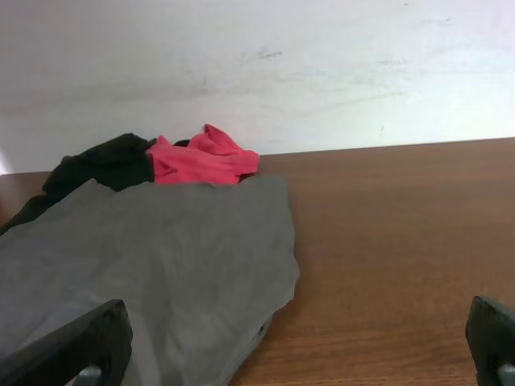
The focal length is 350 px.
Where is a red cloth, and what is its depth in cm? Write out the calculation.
Pixel: (212, 162)
Edges: (150, 154), (258, 154)
Span in pixels = 258 − 150 = 108 px
Actual span ≈ 16.9 cm
Depth = focal length × actual span / span in pixels = 350 × 16.9 / 108 = 54.8 cm
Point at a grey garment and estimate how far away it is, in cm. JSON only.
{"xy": [179, 248], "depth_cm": 34.3}
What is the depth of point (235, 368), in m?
0.256
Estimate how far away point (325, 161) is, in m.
0.589
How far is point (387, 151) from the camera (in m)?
0.607
